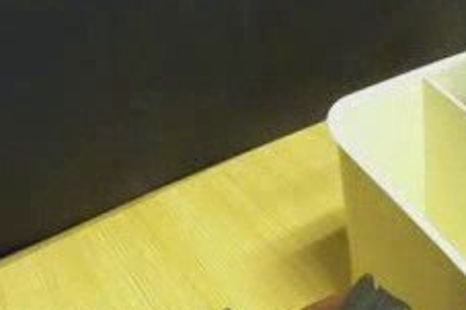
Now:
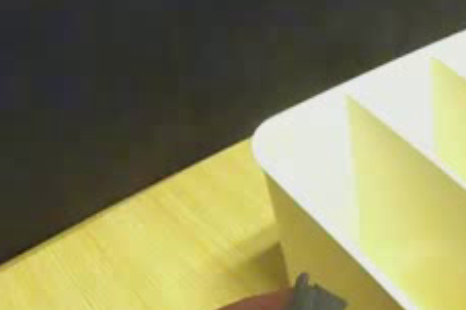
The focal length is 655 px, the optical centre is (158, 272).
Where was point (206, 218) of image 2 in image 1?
[261, 204]
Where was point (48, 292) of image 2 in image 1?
[93, 270]
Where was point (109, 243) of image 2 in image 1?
[162, 223]
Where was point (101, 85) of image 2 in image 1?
[168, 59]
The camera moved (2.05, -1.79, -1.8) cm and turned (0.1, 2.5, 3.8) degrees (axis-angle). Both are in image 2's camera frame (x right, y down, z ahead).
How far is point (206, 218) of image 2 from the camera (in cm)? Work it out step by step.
Same point in image 1: (261, 204)
Lens distortion: too large to triangulate
Depth ≈ 63.6 cm
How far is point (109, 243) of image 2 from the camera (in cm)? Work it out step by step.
Same point in image 1: (162, 223)
Lens distortion: too large to triangulate
Depth ≈ 64.3 cm
